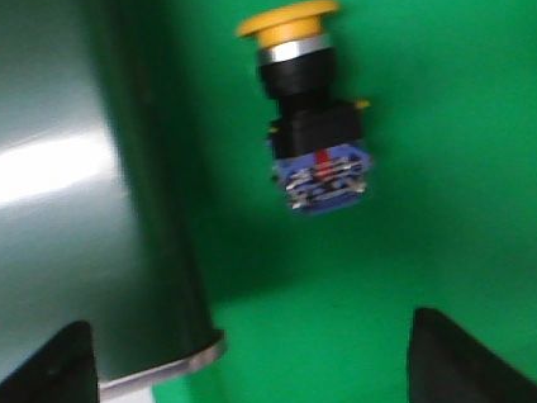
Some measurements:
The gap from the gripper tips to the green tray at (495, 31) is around 20.0 cm.
